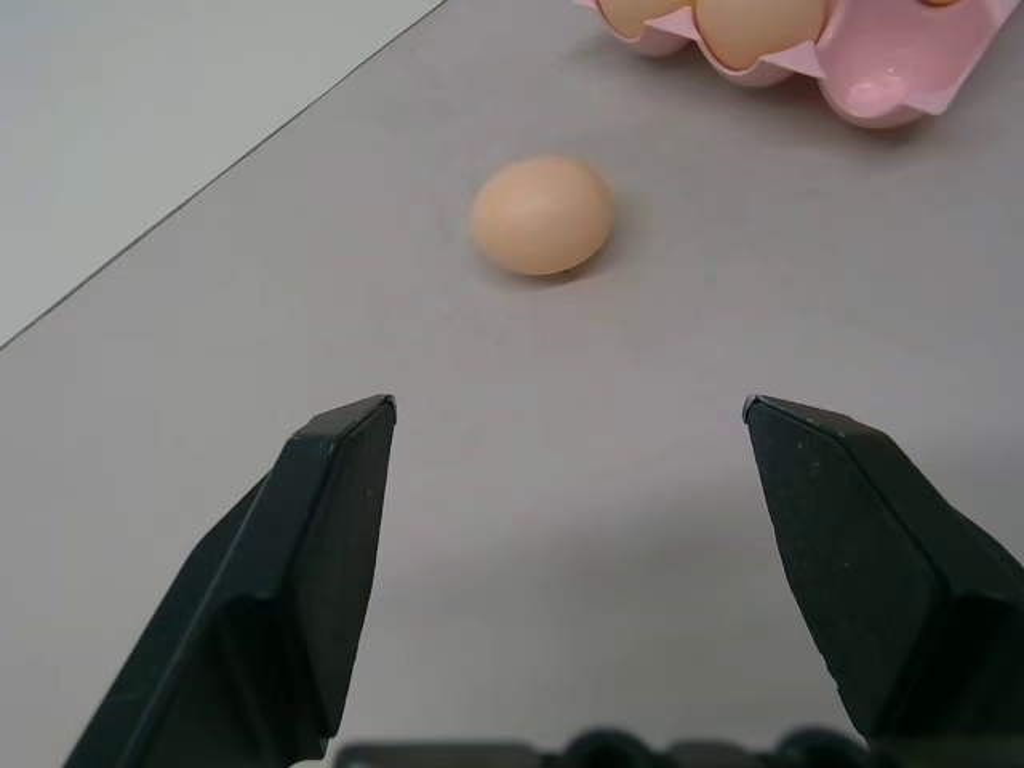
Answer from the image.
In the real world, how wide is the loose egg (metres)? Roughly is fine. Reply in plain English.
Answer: The loose egg: about 0.05 metres.
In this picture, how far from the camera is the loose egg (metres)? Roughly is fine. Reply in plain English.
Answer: The camera is 0.19 metres from the loose egg.
